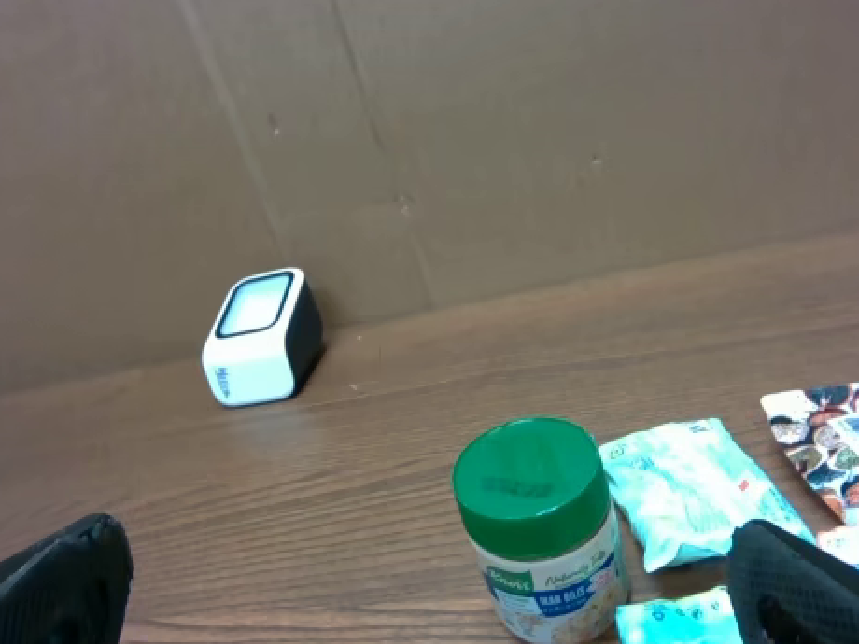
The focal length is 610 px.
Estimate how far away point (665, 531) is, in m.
0.280
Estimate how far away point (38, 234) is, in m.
0.722
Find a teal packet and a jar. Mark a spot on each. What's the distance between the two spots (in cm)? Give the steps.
Teal packet: pixel (690, 486), depth ~ 30.1 cm
Jar: pixel (531, 486), depth ~ 25.3 cm
Gap across the image ~ 8.8 cm
Depth gap = 30.1 - 25.3 = 4.8 cm
Distance = sqrt(gap across the image**2 + depth gap**2) = sqrt(8.8**2 + 4.8**2) = 10.0 cm
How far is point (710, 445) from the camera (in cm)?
32.0
